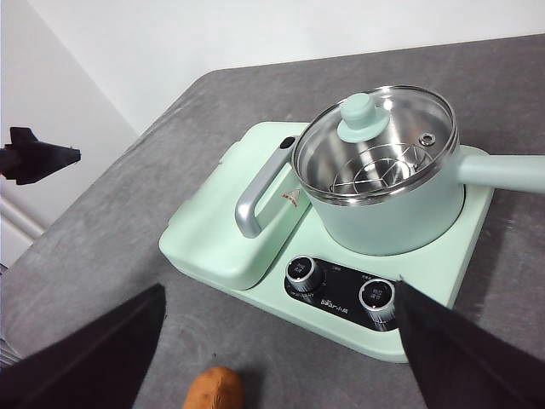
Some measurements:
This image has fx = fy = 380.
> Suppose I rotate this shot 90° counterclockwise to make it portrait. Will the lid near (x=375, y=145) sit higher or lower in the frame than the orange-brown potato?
higher
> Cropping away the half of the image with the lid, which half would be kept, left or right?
left
